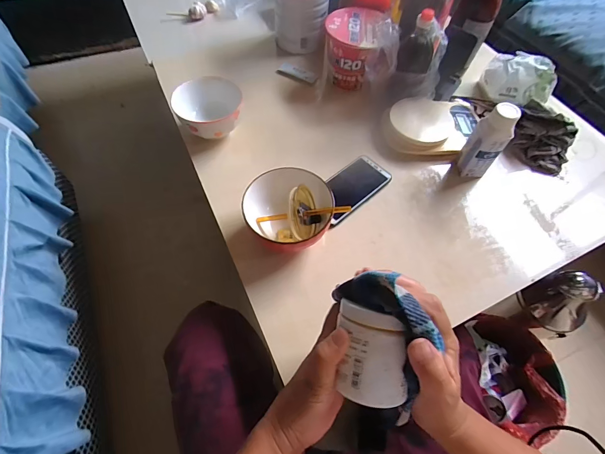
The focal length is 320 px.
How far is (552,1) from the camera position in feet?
3.858

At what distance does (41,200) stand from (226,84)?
0.547 metres

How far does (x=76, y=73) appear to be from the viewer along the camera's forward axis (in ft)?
5.161

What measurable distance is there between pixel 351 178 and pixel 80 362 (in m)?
0.700

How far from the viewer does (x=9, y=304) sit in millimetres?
588

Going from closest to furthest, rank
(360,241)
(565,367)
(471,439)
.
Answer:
(471,439), (360,241), (565,367)

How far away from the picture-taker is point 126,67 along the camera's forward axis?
159.0 cm

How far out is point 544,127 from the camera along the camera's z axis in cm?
60.8

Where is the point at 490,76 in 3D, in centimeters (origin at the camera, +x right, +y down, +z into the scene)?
(41.4, -33.1, 70.9)

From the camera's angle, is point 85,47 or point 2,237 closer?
point 2,237

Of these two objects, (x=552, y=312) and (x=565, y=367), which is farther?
(x=565, y=367)

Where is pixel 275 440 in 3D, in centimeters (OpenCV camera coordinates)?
(-2.5, 19.2, 29.1)

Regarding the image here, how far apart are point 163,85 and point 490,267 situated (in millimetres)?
739

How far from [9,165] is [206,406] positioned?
73.1 centimetres

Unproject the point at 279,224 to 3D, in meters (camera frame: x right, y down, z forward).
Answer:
(-0.036, -0.004, 0.511)

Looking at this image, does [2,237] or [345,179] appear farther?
[2,237]

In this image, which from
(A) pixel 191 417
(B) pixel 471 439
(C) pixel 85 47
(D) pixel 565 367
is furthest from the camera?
(C) pixel 85 47

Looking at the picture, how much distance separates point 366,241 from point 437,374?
30.0 centimetres

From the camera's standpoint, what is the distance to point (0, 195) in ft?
2.259

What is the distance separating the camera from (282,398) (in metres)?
0.302

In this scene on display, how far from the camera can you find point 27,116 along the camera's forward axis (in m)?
1.116

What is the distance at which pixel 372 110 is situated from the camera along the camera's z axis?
27.76 inches

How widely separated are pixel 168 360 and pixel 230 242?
20.9cm
